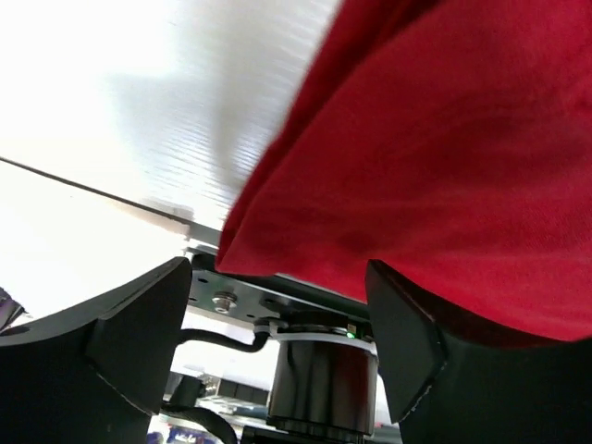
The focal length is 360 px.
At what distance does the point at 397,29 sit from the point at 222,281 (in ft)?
0.539

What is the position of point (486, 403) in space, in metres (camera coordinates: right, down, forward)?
(0.033, 0.030, 0.060)

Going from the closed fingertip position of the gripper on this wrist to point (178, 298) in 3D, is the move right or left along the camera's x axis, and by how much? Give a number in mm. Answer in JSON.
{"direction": "left", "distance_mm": 37}

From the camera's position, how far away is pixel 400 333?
4.08 inches

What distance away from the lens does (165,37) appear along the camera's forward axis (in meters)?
0.089

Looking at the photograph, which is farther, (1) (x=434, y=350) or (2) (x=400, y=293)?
(2) (x=400, y=293)

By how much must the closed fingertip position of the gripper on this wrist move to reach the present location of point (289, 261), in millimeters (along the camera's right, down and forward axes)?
(5, -1, 12)

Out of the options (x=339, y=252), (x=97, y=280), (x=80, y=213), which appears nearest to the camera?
(x=339, y=252)

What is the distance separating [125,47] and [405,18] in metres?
0.069

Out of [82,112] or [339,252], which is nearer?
[82,112]

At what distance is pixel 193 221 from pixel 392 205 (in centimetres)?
9.2

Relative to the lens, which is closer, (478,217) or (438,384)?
(438,384)

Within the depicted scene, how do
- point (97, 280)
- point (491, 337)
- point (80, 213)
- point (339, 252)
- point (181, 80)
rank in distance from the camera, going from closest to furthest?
point (491, 337) < point (181, 80) < point (339, 252) < point (80, 213) < point (97, 280)

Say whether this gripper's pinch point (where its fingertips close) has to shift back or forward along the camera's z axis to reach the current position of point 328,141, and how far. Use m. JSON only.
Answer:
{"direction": "back", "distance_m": 0.047}

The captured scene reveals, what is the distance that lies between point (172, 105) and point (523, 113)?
94 millimetres

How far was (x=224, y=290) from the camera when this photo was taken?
220 mm

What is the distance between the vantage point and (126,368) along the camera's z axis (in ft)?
0.310

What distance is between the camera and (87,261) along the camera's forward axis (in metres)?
0.228

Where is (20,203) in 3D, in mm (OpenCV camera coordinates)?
(-132, -11, 177)

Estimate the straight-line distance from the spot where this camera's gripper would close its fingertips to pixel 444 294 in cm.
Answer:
7.4

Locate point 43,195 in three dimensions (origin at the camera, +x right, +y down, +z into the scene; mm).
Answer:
(-113, -14, 166)

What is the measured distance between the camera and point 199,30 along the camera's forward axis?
3.37 inches

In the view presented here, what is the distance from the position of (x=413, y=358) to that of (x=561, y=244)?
0.210ft

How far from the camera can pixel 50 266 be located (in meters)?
0.251

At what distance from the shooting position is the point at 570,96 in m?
0.079

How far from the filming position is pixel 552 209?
0.345 ft

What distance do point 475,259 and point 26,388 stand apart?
0.133m
